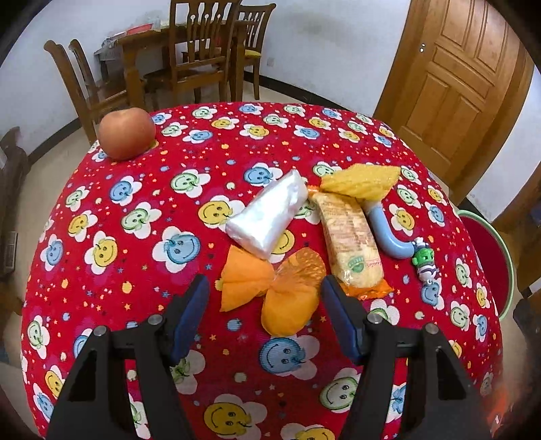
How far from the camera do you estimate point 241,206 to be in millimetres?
176

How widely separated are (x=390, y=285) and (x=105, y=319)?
22.2 centimetres

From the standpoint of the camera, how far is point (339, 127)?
0.963 feet

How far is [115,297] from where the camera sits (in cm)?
11.6

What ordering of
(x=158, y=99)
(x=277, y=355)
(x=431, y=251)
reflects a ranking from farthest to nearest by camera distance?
1. (x=158, y=99)
2. (x=431, y=251)
3. (x=277, y=355)

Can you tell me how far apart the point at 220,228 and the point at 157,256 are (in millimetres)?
55

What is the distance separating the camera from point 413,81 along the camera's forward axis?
102.1 centimetres

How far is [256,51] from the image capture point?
120.8 cm

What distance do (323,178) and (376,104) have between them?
159.1cm

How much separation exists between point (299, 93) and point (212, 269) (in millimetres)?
1967

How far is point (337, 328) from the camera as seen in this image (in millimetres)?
84

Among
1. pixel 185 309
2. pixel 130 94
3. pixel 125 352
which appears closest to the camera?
pixel 125 352

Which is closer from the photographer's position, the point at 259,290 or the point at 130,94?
the point at 259,290

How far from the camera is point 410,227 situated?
18.5cm

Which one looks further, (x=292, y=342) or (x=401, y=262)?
(x=401, y=262)

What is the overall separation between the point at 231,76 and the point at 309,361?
4.960 ft

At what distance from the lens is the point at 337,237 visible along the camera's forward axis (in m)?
0.143

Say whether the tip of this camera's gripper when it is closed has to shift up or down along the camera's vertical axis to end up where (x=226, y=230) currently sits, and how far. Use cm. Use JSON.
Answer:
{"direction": "up", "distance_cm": 3.0}

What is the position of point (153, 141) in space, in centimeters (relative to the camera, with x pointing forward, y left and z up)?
(22.1, 14.7, 10.5)

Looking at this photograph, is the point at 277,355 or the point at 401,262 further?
the point at 401,262

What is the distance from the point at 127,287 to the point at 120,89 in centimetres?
142.8

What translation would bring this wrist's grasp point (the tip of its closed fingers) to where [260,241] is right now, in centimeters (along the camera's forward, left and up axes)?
(0.5, 0.5, 2.3)

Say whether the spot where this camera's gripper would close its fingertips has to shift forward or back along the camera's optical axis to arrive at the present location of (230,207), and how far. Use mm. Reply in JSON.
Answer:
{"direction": "forward", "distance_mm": 44}

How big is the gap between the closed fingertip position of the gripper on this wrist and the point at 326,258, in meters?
0.052

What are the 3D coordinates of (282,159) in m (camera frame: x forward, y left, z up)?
(0.221, -0.016, 0.071)

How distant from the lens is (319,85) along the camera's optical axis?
147.4 cm

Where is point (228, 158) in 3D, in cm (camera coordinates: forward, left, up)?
(21.3, 4.3, 7.0)
